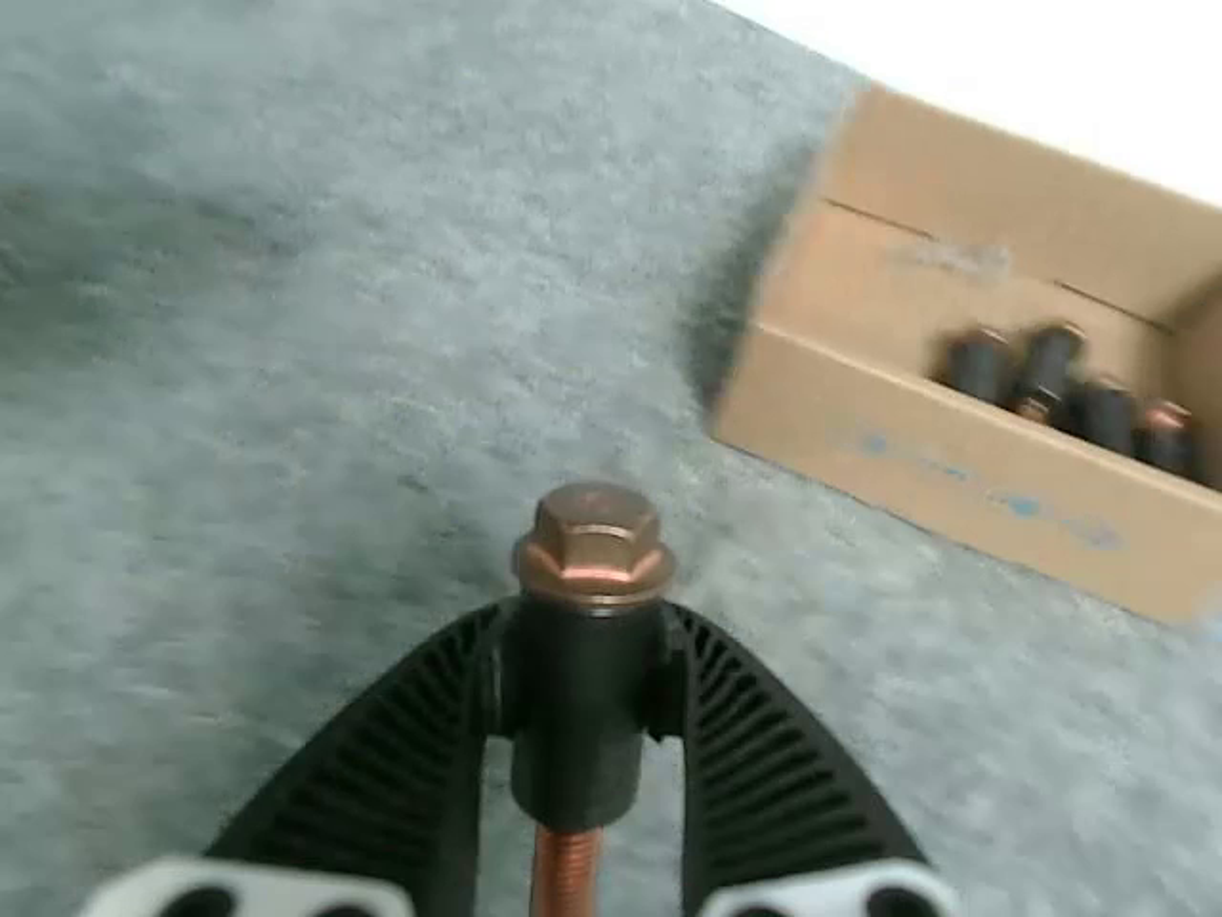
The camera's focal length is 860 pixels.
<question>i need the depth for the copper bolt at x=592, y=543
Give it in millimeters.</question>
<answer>107 mm or so.</answer>
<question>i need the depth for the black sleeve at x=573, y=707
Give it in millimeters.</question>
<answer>113 mm or so.</answer>
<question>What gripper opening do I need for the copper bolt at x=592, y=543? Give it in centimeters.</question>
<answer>Probably around 1.9 cm.</answer>
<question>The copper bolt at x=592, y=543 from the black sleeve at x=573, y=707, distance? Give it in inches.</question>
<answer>They're about 0.9 in apart.</answer>
